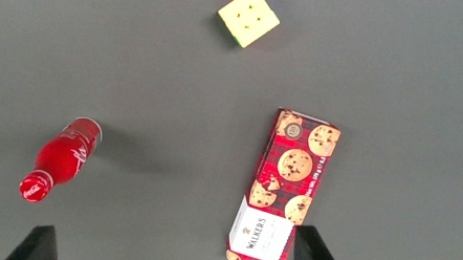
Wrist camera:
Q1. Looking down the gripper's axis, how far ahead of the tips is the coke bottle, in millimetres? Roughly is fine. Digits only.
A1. 309

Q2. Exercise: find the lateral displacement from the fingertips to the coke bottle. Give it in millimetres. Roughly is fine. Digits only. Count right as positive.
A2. -147

